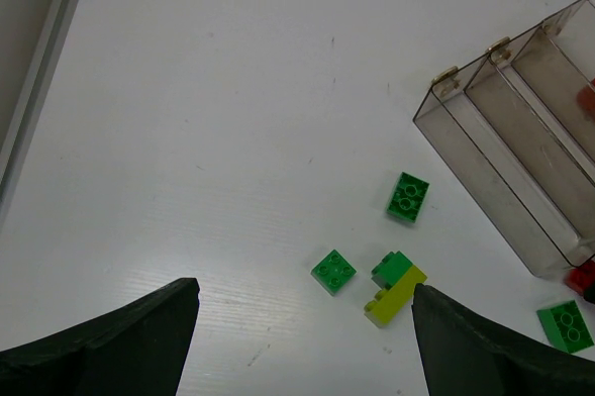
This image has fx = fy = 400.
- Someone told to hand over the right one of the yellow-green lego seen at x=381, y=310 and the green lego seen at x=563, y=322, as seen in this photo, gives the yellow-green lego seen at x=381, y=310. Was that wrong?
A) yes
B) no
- A) yes
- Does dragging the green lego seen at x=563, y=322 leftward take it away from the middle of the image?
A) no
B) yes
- A) no
